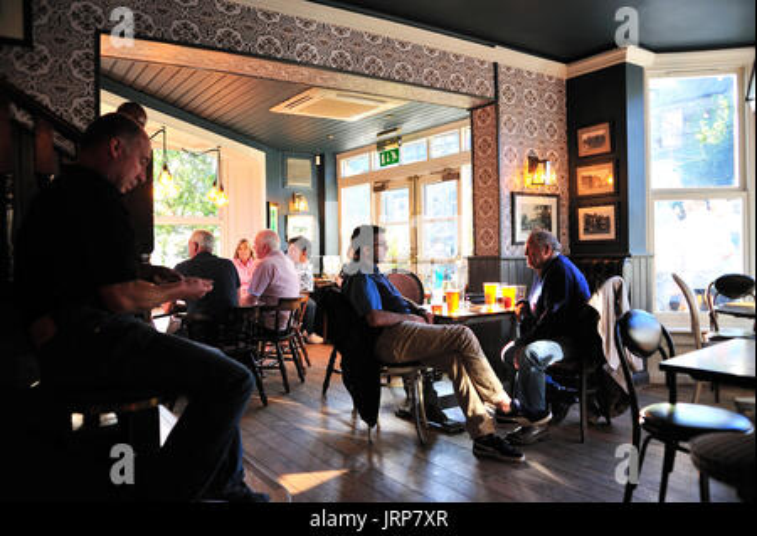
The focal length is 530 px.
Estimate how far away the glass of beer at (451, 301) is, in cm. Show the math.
Endpoints: (452, 289), (452, 313)
Actual size ≈ 16.1 cm
Size in the image = 313 - 289 = 24 px
Distance = focal length · actual size / size in the image = 530 · 16.1 / 24 = 355.5 cm
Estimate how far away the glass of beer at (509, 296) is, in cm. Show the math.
Endpoints: (509, 285), (509, 309)
Actual size ≈ 17.0 cm
Size in the image = 309 - 285 = 24 px
Distance = focal length · actual size / size in the image = 530 · 17.0 / 24 = 375.4 cm
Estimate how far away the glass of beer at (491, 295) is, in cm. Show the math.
Endpoints: (490, 282), (490, 305)
Actual size ≈ 16.6 cm
Size in the image = 305 - 282 = 23 px
Distance = focal length · actual size / size in the image = 530 · 16.6 / 23 = 382.5 cm
